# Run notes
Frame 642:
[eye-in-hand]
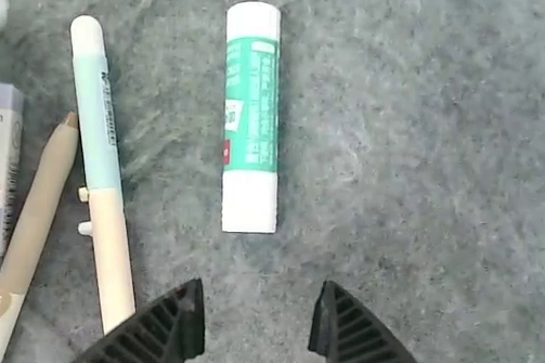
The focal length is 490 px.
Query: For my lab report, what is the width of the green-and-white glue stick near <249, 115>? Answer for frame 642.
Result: The span of the green-and-white glue stick near <249, 115> from edge to edge is 0.8 inches.
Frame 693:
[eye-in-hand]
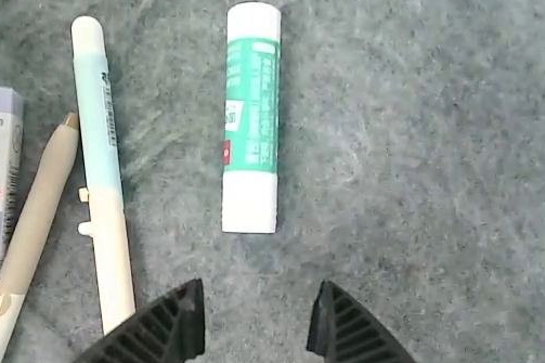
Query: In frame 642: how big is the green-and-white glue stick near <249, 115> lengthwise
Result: Along its longest axis, the green-and-white glue stick near <249, 115> measures 3.3 inches.
